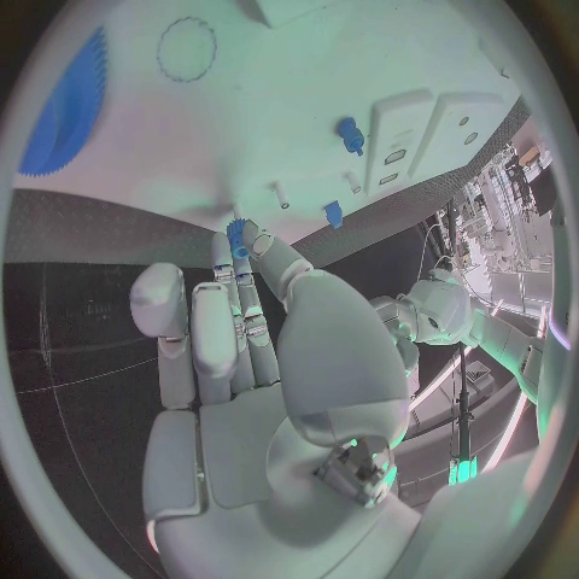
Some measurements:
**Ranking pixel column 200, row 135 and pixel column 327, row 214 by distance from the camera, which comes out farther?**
Pixel column 327, row 214 is the more distant one.

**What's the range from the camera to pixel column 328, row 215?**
Looks like 19.1 centimetres.

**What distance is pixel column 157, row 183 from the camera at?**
Depth: 7.8 centimetres.

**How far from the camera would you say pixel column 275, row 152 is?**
About 9.7 centimetres.

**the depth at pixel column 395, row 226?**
Somewhere near 41.6 centimetres.

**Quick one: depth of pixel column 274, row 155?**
Looks like 9.9 centimetres.

